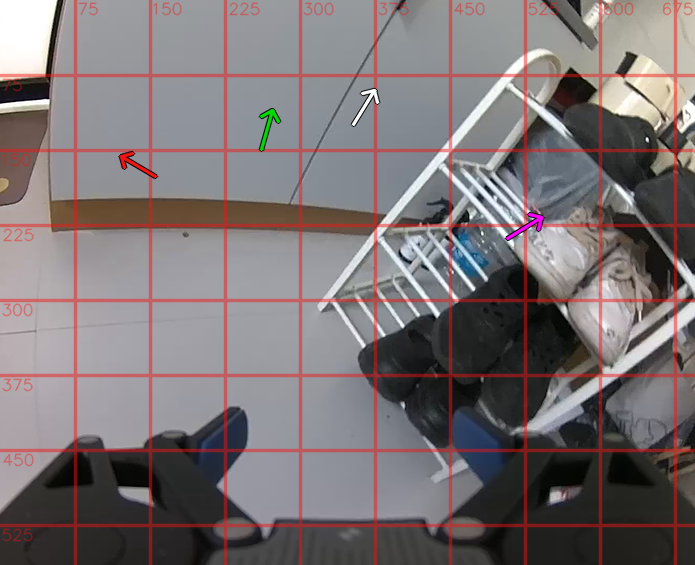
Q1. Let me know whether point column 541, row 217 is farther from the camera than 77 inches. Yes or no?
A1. no

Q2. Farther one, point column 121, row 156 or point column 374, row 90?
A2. point column 374, row 90

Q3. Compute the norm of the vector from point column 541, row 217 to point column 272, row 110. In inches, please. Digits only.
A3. 31.0

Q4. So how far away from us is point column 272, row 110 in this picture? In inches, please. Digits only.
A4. 24.5

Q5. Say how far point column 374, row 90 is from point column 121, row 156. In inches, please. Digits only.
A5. 18.1

